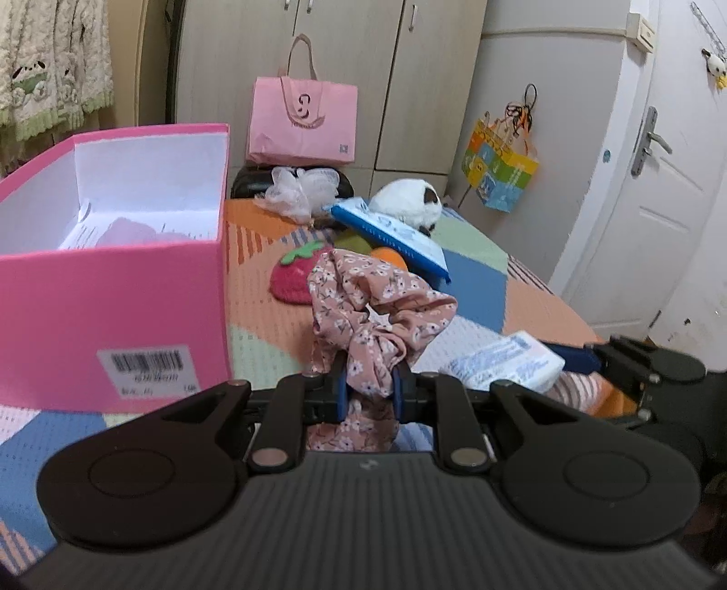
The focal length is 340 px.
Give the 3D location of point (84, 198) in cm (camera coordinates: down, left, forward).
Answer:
(-10.0, 34.4, 29.8)

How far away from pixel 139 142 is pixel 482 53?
4.253 ft

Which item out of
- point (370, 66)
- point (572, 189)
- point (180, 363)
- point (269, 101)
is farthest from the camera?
point (370, 66)

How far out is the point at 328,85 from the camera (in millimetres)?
901

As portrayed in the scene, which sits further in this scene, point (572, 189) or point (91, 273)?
point (572, 189)

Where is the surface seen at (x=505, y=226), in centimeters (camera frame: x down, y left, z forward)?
(-17.8, -46.4, 106.2)

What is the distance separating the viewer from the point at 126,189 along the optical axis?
0.318 meters

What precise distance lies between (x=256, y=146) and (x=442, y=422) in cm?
95.2

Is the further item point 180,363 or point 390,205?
point 390,205

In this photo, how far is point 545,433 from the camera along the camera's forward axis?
62mm

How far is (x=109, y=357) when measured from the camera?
0.125 metres

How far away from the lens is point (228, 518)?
0.042 metres

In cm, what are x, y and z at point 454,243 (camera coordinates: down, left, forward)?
(-4.6, -11.1, 41.9)

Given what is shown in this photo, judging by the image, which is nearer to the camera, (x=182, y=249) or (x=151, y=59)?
(x=182, y=249)

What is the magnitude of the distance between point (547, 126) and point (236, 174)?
3.246 feet

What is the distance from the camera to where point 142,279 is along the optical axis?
0.112 meters

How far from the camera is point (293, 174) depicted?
1.307ft

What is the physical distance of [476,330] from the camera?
0.921 ft

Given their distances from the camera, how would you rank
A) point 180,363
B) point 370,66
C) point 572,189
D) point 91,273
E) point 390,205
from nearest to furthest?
point 91,273 → point 180,363 → point 390,205 → point 572,189 → point 370,66

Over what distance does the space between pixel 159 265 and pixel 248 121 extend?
1.006 meters

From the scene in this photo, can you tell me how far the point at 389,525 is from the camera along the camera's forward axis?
0.043 meters

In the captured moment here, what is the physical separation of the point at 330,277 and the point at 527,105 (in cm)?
106.6

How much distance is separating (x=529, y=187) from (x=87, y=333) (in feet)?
3.530
